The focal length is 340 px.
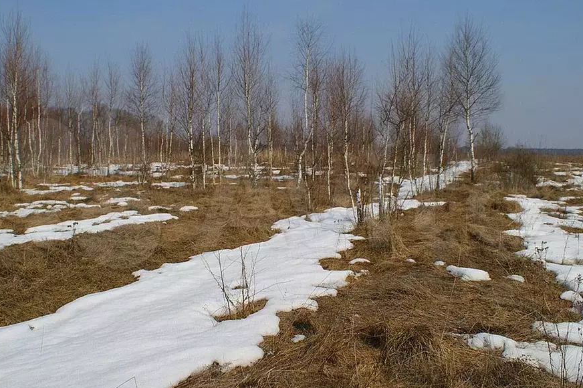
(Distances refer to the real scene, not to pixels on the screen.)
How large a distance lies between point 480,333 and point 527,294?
1.57 meters

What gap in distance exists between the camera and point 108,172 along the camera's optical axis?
23.4 meters

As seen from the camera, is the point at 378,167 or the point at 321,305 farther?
the point at 378,167

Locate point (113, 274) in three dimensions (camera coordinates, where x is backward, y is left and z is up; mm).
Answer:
(-5585, 2998, -1355)

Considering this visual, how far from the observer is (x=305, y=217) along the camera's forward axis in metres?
10.5

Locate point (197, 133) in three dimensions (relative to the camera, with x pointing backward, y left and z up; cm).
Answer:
(-2048, 574, 369)

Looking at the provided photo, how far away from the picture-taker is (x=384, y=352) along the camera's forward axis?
3.11 meters

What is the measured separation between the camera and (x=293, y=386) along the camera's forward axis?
2.61 meters

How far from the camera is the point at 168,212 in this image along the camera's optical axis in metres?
11.0

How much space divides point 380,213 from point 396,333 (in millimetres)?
5598

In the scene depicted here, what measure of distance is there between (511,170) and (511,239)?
37.3ft

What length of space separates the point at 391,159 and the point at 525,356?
830 cm

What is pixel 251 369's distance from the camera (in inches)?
111

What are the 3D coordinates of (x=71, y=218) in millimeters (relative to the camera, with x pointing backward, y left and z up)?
(-9510, 6336, -701)

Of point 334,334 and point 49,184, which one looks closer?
point 334,334

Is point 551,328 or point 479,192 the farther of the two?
point 479,192

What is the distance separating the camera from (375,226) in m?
7.77

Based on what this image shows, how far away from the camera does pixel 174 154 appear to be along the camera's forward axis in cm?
3700

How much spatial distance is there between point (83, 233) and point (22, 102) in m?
14.2

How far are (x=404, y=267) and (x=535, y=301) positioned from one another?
6.20 feet

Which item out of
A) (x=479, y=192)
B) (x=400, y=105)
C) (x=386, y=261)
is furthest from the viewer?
(x=479, y=192)

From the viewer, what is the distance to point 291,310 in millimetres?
4070

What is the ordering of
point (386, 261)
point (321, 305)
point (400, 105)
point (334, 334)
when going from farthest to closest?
point (400, 105)
point (386, 261)
point (321, 305)
point (334, 334)
